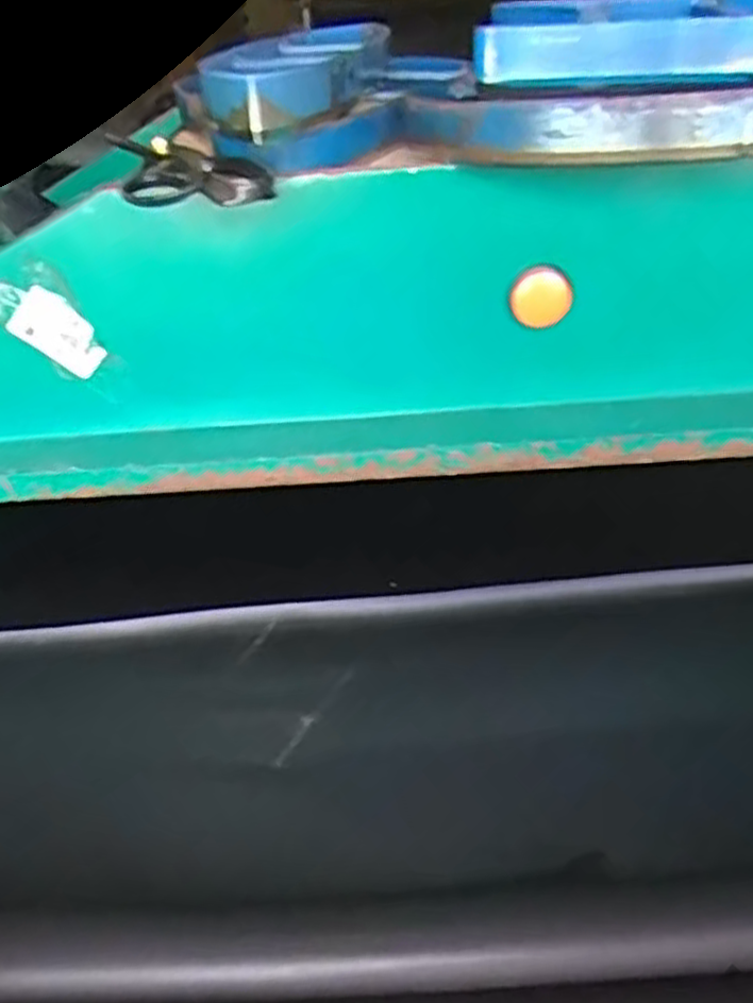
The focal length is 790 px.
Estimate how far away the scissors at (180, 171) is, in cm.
51.5
